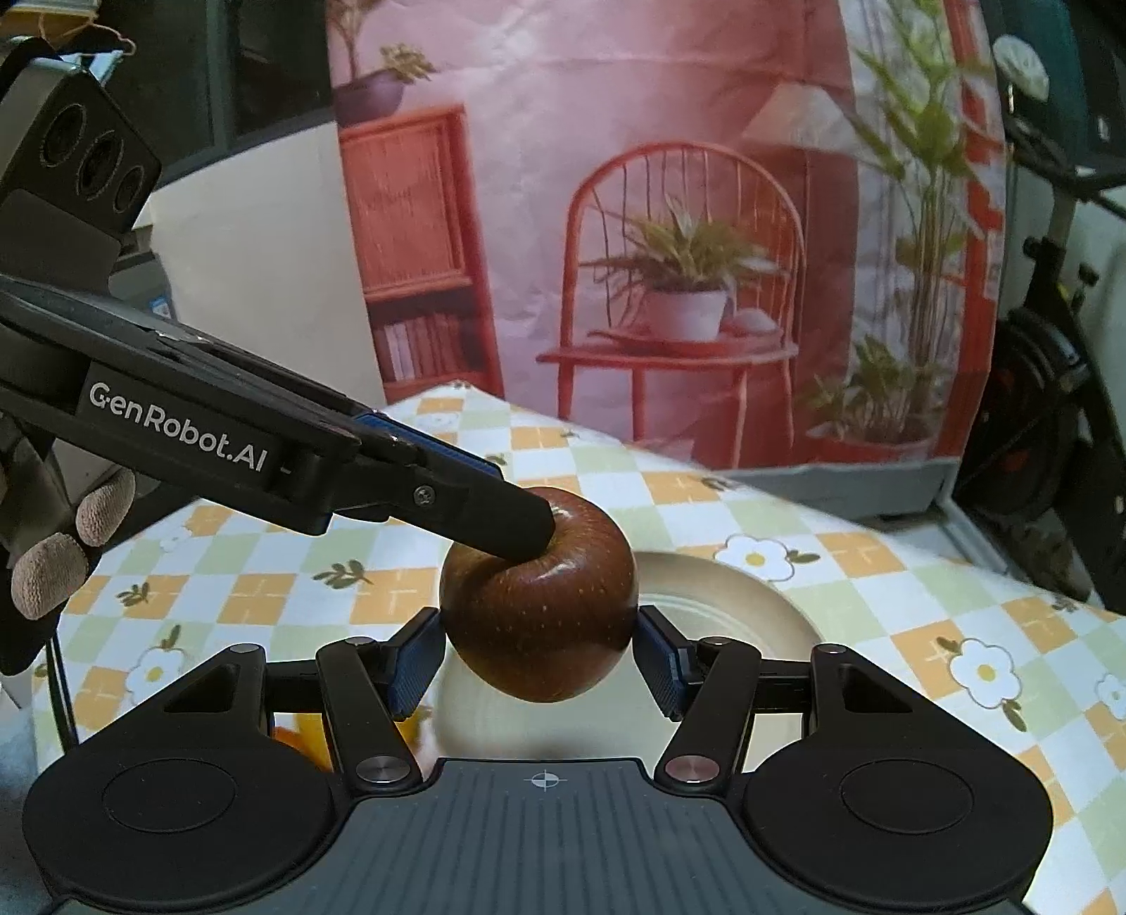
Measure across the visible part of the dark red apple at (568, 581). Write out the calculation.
Real span ≈ 5.3 cm
Edge pixels: (462, 659), (626, 540)
Apparent span = √((626 - 462)² + (659 - 540)²) = 203 px
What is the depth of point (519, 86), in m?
0.62
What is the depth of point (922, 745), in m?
0.05
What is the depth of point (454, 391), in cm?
66.0
